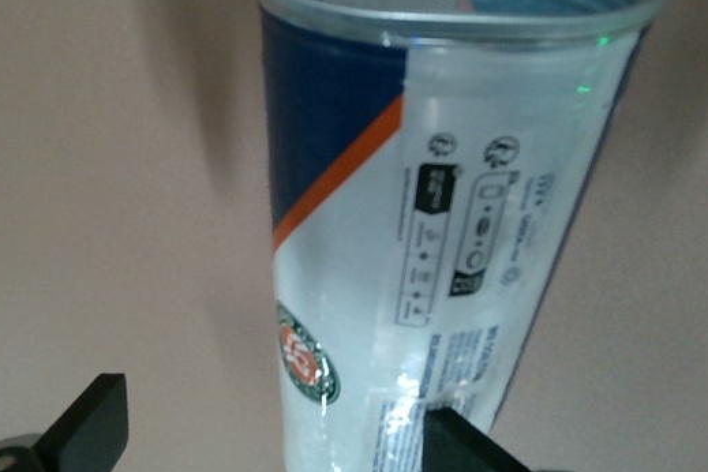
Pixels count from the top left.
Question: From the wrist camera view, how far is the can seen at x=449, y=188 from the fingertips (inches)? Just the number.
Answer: 4.1

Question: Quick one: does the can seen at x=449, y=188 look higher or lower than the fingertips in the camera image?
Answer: higher

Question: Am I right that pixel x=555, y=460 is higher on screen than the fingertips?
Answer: no

